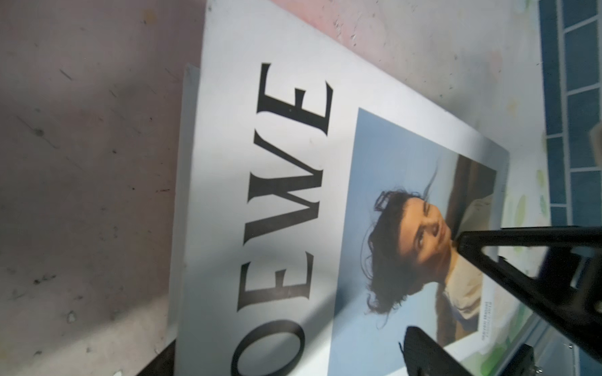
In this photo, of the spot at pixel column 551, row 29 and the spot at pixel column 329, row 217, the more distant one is the spot at pixel column 551, row 29.
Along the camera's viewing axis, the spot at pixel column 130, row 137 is 0.115 m out.
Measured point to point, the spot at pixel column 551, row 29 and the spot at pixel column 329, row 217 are 0.581 m apart.
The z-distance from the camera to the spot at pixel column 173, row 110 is 0.125 m.
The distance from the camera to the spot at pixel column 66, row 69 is 0.106 m.
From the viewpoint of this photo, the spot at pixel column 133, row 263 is 0.112 m away.
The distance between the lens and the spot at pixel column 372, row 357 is 0.113 m.
